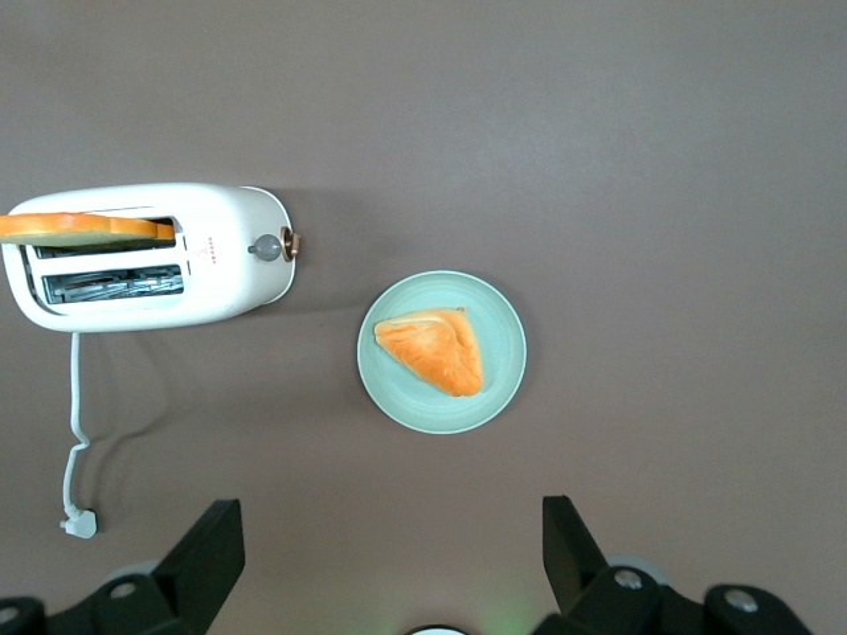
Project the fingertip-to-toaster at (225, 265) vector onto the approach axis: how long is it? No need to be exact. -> ~30 centimetres
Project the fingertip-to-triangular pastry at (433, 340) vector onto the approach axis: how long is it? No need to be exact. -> ~42 centimetres
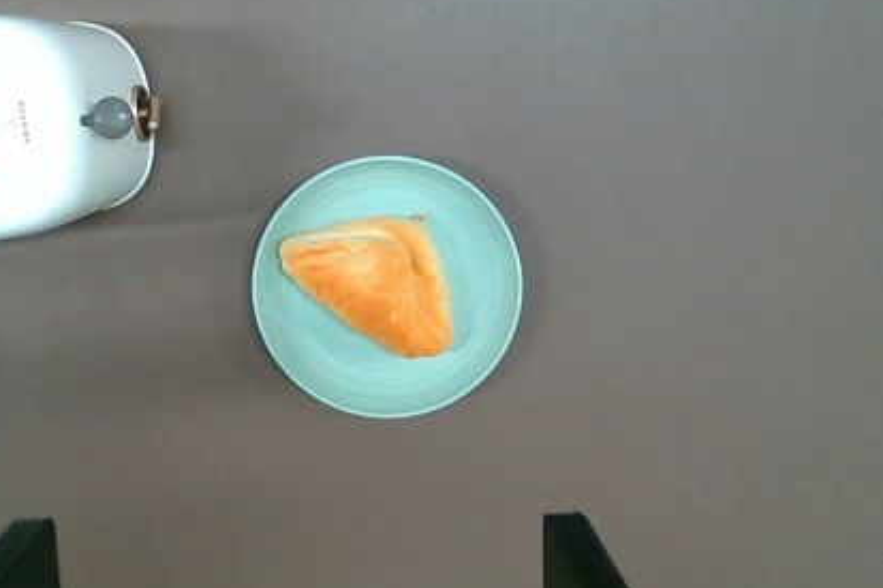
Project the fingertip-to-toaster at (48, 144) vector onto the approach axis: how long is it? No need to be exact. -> ~31 centimetres
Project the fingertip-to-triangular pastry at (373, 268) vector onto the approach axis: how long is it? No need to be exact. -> ~43 centimetres
